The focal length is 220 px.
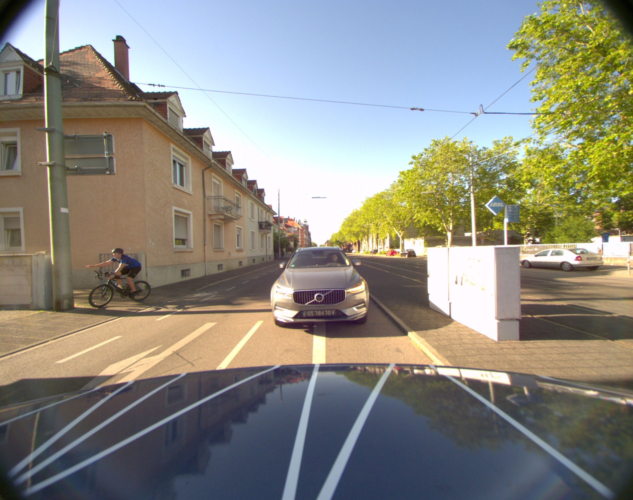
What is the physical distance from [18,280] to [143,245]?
144 inches

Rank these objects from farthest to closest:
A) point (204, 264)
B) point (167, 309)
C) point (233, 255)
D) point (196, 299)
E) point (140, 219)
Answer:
point (233, 255)
point (204, 264)
point (140, 219)
point (196, 299)
point (167, 309)

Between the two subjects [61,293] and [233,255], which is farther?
[233,255]

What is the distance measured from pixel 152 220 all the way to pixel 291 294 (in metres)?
9.22

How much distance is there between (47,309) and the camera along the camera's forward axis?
19.3 ft

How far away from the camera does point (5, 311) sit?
580 cm

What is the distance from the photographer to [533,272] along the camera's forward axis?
45.0 feet

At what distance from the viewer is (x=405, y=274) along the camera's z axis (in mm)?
12829

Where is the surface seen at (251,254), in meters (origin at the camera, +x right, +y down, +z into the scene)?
(-7.04, 0.17, 23.45)

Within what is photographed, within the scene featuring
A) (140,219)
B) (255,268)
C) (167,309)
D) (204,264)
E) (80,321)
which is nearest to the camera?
(80,321)

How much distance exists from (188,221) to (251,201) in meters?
12.1

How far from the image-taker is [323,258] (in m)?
5.86

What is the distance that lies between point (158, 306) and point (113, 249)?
4145 millimetres

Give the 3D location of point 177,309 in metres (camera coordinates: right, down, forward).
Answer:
(-4.40, 1.77, 6.96)

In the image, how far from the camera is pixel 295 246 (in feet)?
232

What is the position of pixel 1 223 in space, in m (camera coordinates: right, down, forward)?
(-13.39, -1.23, 9.42)

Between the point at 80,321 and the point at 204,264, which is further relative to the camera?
the point at 204,264

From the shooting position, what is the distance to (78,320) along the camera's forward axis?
5.75 m

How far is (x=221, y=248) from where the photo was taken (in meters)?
16.7

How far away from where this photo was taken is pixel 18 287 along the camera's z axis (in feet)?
19.0

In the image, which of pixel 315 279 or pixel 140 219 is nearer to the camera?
pixel 315 279

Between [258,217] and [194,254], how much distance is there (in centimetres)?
1441

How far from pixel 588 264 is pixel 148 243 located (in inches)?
927
